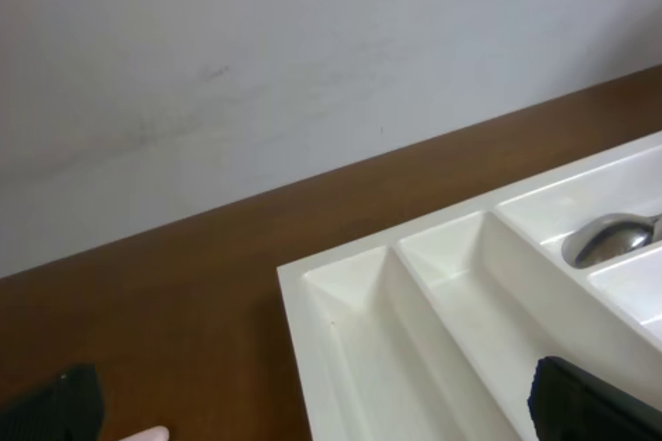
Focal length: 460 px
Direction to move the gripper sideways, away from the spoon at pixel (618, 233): left.
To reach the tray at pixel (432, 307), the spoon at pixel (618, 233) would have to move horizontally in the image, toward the left.
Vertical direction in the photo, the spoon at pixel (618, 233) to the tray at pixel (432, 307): down.
